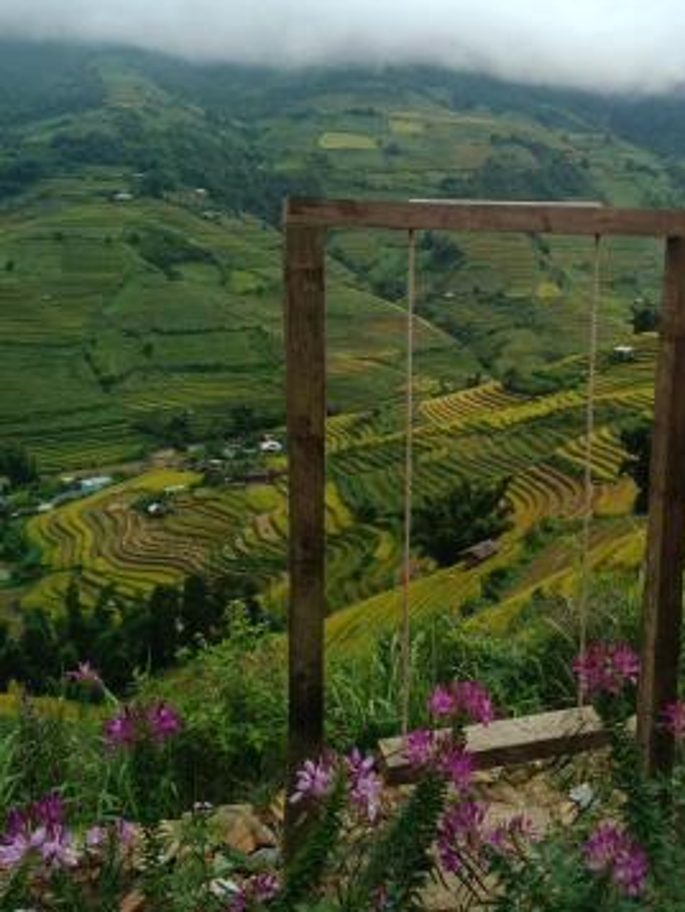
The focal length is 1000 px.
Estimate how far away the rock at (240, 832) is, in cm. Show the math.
Endpoints: (214, 831), (273, 831)
True size ≈ 19.7 cm
Apparent size = 273 - 214 = 59 px
Distance = focal length * true size / apparent size = 1000 * 19.7 / 59 = 333.9 cm
